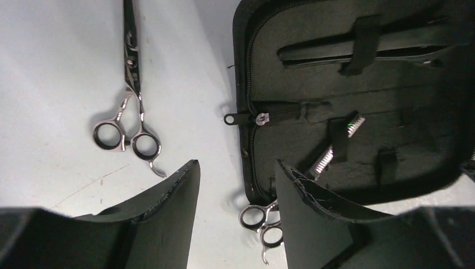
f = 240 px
If this photo were rotated a quarter turn counterclockwise, would the black pouch end up below or above the scissors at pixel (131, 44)?
=> above
If someone accidentally deleted half the image and the scissors survived, which half went, left or right?
=> right
Turning the photo upside down by spinning it 180 degrees, on which side would the black pouch appear, right or left?
=> left
